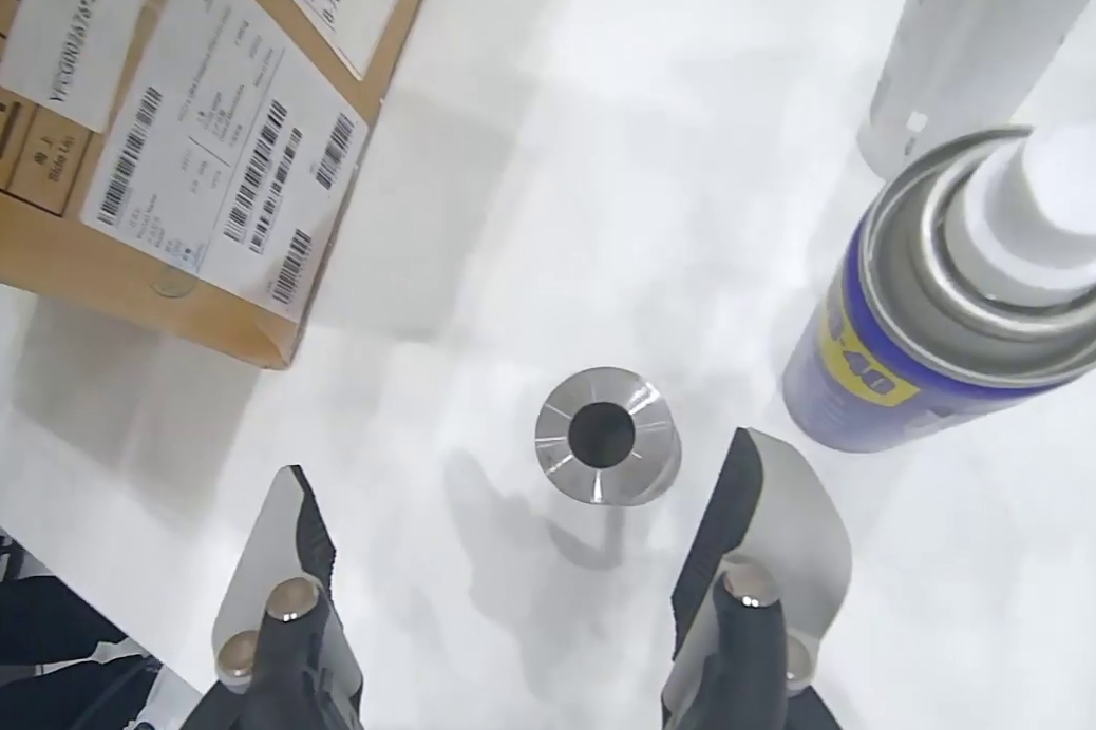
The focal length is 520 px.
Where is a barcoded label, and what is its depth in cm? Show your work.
Position in the image: (118, 186)
Endpoints: (105, 224), (153, 87)
Size in the image = sqrt((153 - 105)^2 + (224 - 87)^2) = 145 px
Real size: about 4.6 cm
Depth = focal length * real size / size in the image = 520 * 4.6 / 145 = 16.5 cm
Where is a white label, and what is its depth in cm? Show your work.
Position in the image: (226, 162)
Endpoints: (132, 81), (350, 178)
Size in the image = sqrt((350 - 132)^2 + (178 - 81)^2) = 239 px
Real size: about 9.4 cm
Depth = focal length * real size / size in the image = 520 * 9.4 / 239 = 20.5 cm
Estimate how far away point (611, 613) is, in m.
0.19
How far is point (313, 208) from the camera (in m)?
0.23
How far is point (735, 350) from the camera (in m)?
0.18
